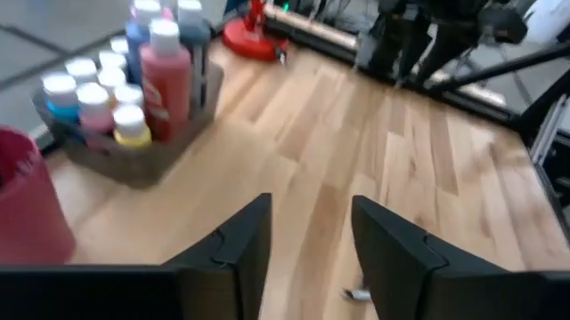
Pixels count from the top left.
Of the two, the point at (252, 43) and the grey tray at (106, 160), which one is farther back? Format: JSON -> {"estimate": "point at (252, 43)"}
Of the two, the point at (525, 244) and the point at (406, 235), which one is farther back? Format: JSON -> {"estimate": "point at (525, 244)"}
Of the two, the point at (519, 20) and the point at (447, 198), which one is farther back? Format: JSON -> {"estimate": "point at (447, 198)"}
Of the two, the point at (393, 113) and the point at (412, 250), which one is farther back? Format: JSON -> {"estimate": "point at (393, 113)"}
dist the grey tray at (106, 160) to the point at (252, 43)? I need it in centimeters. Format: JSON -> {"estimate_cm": 40.8}
